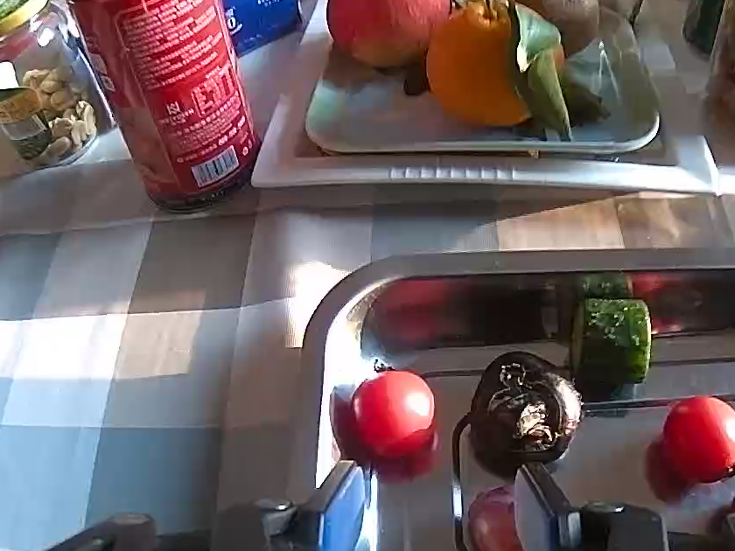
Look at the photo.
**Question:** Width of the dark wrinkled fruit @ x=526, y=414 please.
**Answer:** 0.042 m.

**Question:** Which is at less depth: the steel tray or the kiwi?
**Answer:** The steel tray.

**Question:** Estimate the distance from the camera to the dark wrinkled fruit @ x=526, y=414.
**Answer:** 0.240 m.

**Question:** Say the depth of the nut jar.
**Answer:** 0.315 m.

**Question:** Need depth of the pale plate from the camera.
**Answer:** 0.325 m.

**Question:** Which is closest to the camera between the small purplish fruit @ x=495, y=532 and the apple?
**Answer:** The small purplish fruit.

